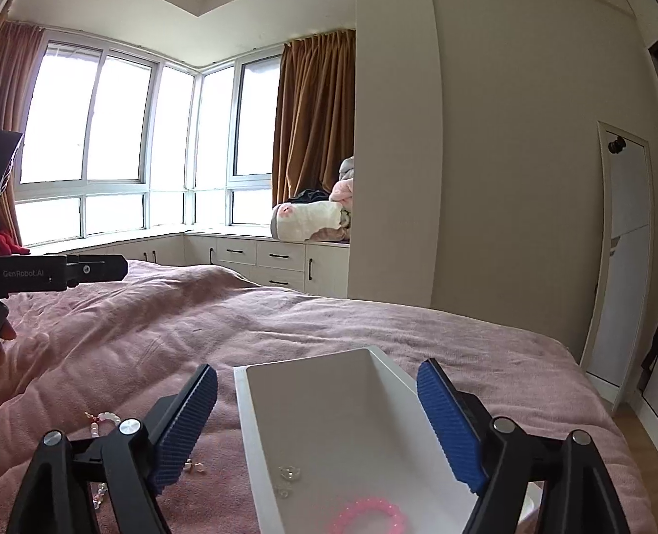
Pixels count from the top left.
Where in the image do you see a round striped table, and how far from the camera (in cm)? No round striped table in this image
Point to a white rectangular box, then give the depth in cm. (260, 446), 19.8 cm
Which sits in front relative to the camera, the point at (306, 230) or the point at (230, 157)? The point at (306, 230)
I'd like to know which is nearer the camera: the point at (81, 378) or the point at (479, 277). The point at (81, 378)
